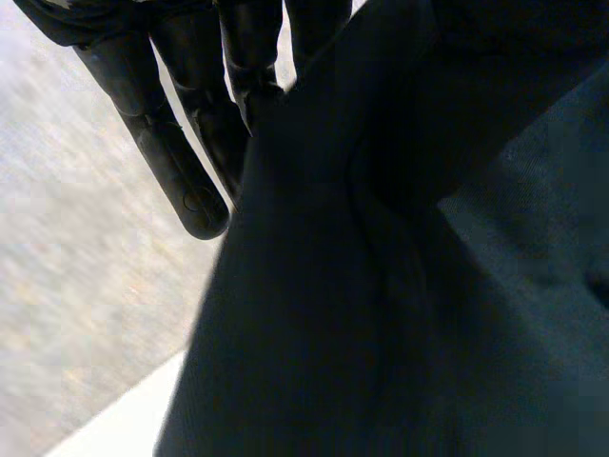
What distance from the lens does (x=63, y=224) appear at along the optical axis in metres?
0.482

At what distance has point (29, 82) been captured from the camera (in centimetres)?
46.4

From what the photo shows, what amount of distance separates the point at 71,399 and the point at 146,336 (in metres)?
0.116

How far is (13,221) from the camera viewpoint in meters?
0.458

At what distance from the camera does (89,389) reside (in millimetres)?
499

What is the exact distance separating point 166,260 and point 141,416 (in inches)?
8.06

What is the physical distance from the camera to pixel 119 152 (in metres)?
0.511

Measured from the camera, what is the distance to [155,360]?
536 millimetres

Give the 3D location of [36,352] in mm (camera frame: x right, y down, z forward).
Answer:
(-342, 154, 471)

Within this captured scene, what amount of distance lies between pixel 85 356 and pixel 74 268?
12.0 centimetres

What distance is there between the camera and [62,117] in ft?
1.574

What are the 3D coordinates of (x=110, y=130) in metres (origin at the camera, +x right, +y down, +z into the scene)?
(-0.265, -0.138, 0.506)

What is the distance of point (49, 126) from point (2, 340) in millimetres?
273

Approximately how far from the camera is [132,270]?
0.521 metres

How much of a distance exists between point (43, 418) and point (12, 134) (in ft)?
1.183

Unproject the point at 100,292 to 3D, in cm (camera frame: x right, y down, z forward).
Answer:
(-27.8, 8.3, 50.3)

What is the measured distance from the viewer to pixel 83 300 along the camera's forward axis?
1.620ft

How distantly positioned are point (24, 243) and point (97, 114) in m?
0.190
